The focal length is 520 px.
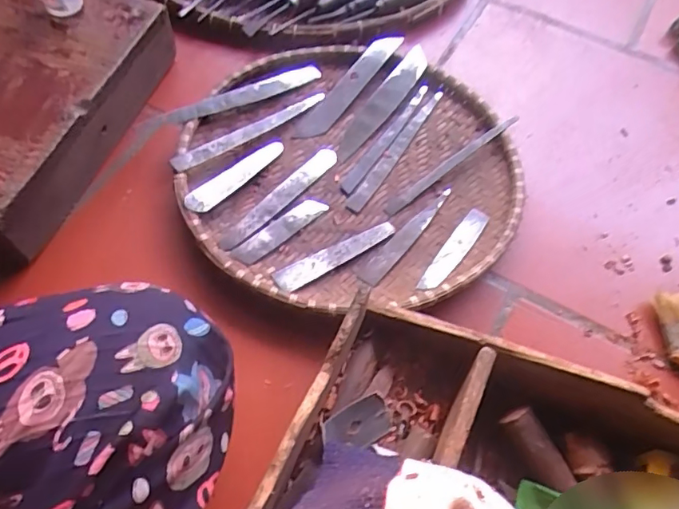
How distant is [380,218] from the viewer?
1.704ft

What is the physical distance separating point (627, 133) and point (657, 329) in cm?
23.9

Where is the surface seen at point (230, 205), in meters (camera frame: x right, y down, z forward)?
(-0.106, -0.048, 0.507)

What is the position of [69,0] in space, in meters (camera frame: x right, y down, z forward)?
(-0.252, -0.237, 0.488)

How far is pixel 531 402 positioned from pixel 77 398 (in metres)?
0.293

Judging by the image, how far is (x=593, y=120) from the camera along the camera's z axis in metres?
0.588

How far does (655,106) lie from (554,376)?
426mm

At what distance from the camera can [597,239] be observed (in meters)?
0.520

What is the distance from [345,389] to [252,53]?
1.401 feet

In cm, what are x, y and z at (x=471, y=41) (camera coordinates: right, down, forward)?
(16.4, -26.4, 65.0)

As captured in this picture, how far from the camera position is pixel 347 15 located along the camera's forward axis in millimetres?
626

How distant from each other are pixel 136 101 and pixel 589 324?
0.491m

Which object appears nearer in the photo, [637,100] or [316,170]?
[316,170]

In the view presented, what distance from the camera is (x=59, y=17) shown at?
496 mm

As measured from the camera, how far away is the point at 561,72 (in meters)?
0.627

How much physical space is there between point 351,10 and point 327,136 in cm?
18.0

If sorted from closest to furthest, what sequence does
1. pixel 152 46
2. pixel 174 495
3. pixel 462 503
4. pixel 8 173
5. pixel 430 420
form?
pixel 462 503 → pixel 174 495 → pixel 430 420 → pixel 8 173 → pixel 152 46

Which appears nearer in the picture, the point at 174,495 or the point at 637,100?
the point at 174,495

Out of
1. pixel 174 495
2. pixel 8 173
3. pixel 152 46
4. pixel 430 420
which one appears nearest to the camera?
pixel 174 495

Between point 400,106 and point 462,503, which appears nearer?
point 462,503

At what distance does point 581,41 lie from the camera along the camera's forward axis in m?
0.660

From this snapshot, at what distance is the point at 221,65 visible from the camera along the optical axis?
58.4cm

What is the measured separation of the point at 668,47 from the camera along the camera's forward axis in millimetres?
668
